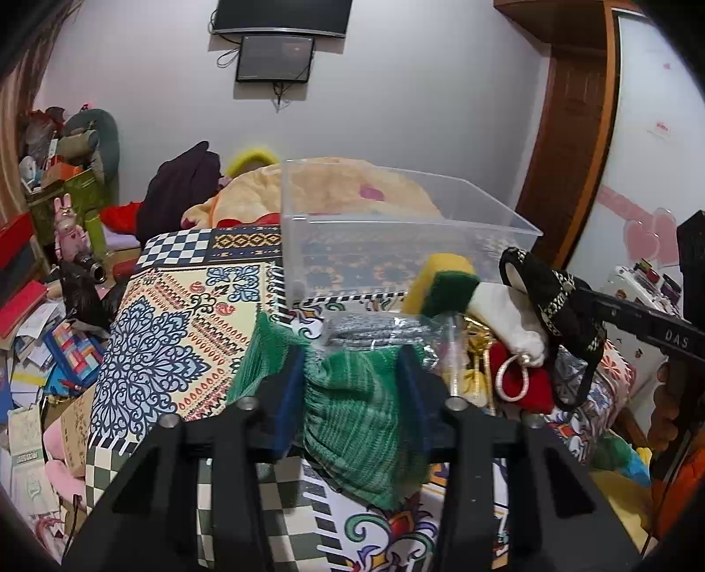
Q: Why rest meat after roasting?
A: Resting helps the meat keep its juices when it is cut.
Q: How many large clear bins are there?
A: There is one large clear bin.
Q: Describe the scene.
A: A gripper is over a bed with a patterned cover in a cluttered room. Fabric items and pouches lie in front of a see-through container, and a screen hangs on the pale wall behind. Another gripper is held by a hand on the right.
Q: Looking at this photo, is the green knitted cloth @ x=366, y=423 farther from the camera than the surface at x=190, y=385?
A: No.
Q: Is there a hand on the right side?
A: Yes, at the right edge.
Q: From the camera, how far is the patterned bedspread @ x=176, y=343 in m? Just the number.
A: 0.163
